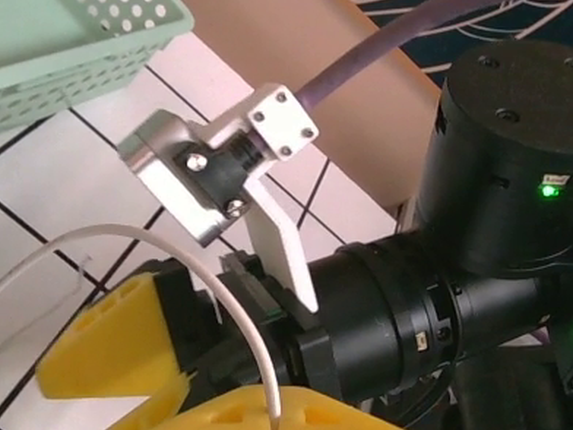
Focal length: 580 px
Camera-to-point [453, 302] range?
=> 0.201 meters
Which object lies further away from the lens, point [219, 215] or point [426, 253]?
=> point [426, 253]
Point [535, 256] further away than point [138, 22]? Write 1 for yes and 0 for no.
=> 0
